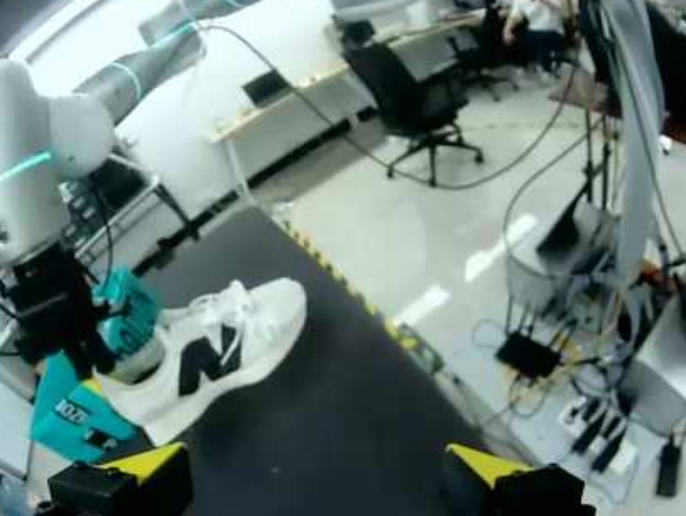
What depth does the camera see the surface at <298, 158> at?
139.9 inches
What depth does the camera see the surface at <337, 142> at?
137.7 inches
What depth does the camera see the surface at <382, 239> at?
78.1 inches
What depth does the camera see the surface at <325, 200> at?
103.0 inches
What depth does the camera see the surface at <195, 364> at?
14.5 inches
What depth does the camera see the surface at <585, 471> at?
26.4 inches
